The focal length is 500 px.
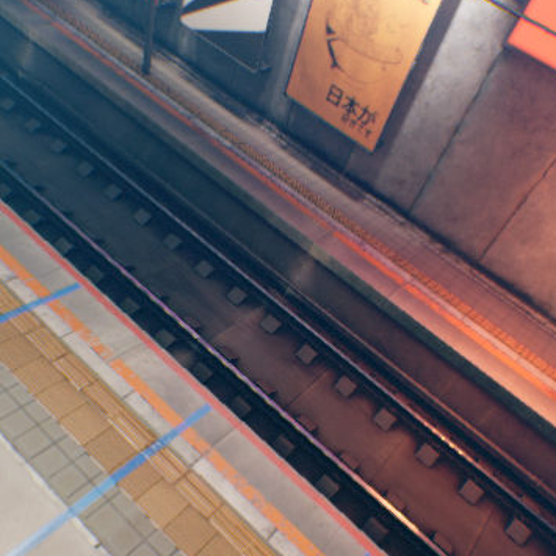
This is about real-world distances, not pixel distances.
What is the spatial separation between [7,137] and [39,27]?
3774 mm

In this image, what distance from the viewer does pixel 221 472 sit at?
21.4ft

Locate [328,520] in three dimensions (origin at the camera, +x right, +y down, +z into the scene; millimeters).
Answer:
(680, 3315, 6410)

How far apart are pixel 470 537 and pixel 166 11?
1495 cm

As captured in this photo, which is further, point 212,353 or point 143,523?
point 212,353

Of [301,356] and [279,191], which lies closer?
[301,356]

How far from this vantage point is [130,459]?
20.7 feet

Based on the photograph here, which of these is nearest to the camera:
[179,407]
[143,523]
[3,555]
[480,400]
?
[3,555]

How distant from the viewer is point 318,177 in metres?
13.0

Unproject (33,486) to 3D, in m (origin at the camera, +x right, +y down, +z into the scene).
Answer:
(-2.90, 2.49, 5.72)

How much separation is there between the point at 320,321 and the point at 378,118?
15.0ft

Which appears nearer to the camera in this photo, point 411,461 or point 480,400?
point 411,461

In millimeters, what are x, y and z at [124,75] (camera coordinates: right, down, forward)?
(-3983, -5119, 13961)

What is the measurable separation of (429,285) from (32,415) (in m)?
8.16

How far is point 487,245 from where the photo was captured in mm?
11459

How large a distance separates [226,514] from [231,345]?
13.5 feet

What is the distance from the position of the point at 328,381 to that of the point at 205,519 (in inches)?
173

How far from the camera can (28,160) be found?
1227 cm

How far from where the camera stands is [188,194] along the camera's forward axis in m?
12.6

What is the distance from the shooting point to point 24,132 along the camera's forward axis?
42.7 ft

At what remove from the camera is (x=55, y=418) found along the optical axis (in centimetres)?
645

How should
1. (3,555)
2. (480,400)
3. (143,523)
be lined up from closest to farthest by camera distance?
1. (3,555)
2. (143,523)
3. (480,400)

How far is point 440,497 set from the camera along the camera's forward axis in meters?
8.55
